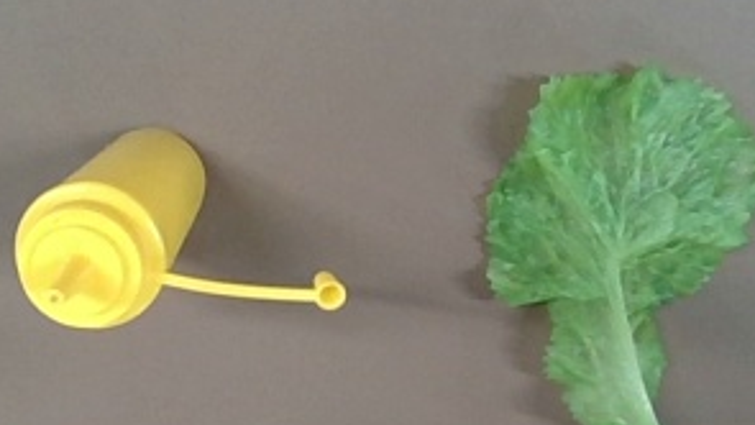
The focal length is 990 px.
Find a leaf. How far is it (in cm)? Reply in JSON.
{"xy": [638, 177], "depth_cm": 41.9}
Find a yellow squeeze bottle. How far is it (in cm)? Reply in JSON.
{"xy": [95, 241], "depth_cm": 29.8}
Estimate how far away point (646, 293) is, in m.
0.441
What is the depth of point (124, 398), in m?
0.482
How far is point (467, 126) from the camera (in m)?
0.431
